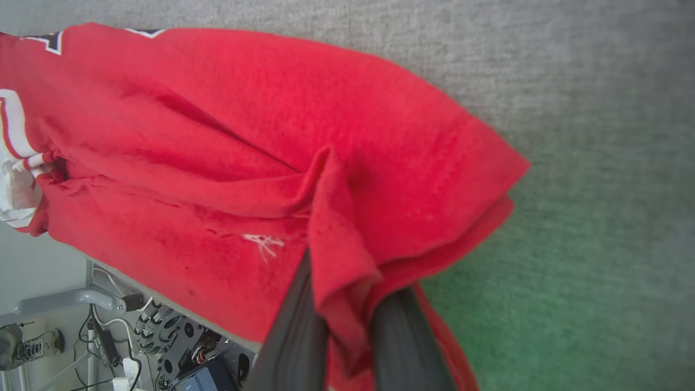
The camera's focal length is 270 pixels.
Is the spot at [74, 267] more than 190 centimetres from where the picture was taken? No
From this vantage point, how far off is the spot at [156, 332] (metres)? 0.449 metres
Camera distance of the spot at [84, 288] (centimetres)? 83.6 centimetres
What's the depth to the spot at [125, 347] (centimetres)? 74.6 centimetres
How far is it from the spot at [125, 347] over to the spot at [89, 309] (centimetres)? 27.5 centimetres
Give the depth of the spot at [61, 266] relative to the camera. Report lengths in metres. 0.772 metres
